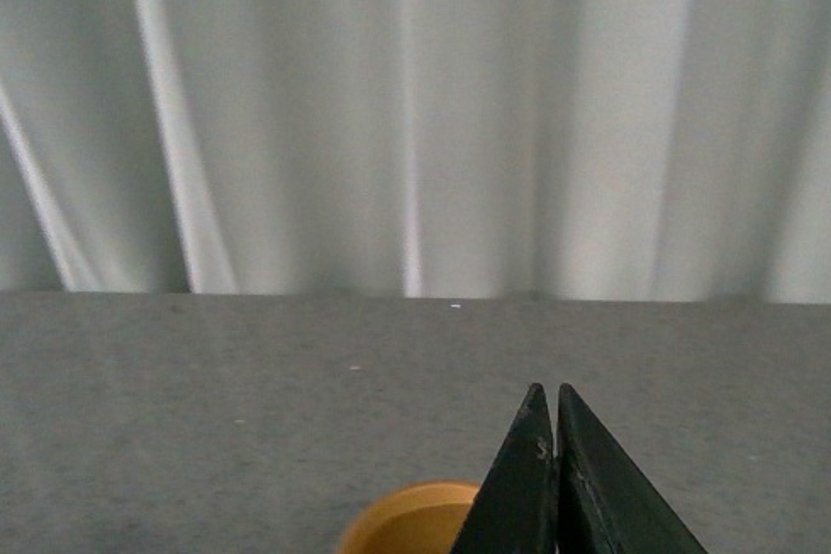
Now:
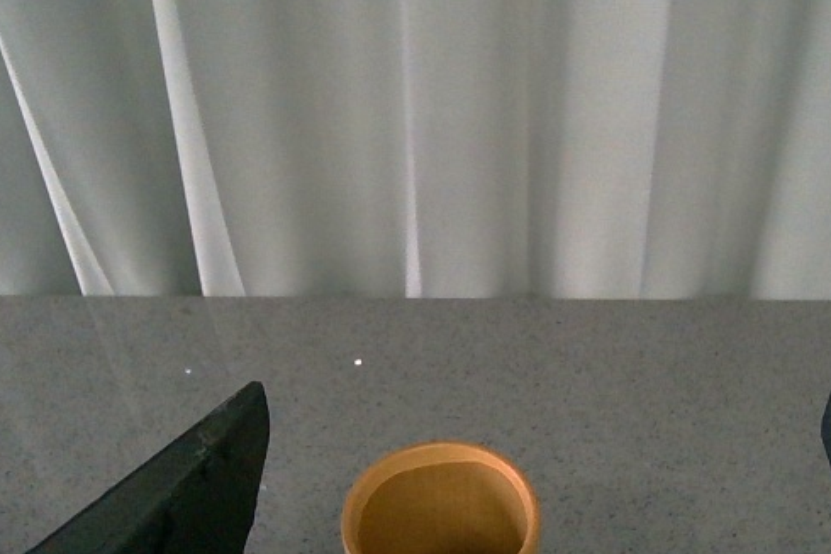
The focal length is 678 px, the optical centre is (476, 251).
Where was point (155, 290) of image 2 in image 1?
[143, 287]
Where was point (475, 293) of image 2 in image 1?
[477, 294]
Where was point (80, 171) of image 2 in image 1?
[62, 165]
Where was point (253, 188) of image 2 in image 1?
[245, 184]
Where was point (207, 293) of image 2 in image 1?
[198, 291]
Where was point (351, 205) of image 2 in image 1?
[348, 201]
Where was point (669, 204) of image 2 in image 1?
[682, 204]
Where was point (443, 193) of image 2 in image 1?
[444, 191]
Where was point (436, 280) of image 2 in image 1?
[436, 279]
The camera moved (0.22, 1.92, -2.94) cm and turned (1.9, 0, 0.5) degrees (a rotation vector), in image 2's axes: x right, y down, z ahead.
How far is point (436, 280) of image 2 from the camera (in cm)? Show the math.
In image 1: (436, 279)
Lens distortion: small
Without the rotation = (436, 279) rotated by (-1.9, 0, -0.5) degrees = (436, 302)
Shift in y = 302 - 280 = 22 px
Pixels from centre = 302 - 251 = 51 px
Depth = (focal length * move down - pixels from centre * move ahead) / shift = (678 * 1.92 - 51 * (-2.94)) / 22 = (1301.76 - (-149.94)) / 22 = 1451.7 / 22 = 66.0 cm
